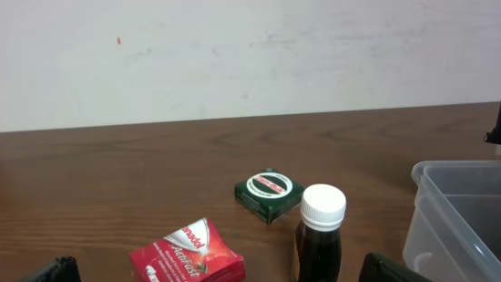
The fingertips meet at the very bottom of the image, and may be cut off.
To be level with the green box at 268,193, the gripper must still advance 23.5 centimeters.
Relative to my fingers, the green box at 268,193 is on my right.
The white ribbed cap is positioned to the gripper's right.
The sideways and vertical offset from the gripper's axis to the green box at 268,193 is 6.7 centimeters right and 11.5 centimeters down.
